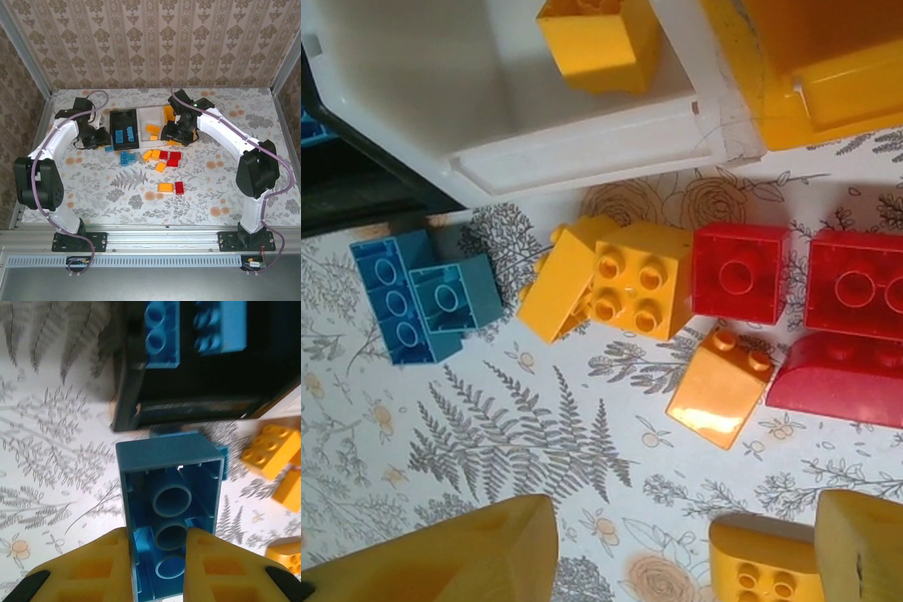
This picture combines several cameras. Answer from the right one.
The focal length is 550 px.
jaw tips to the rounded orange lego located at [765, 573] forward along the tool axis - 98 mm
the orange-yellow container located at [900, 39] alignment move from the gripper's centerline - right: 55 mm, then up: 75 mm
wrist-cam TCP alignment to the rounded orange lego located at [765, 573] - right: 38 mm, then down: 135 mm
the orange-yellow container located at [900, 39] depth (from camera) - 137 mm
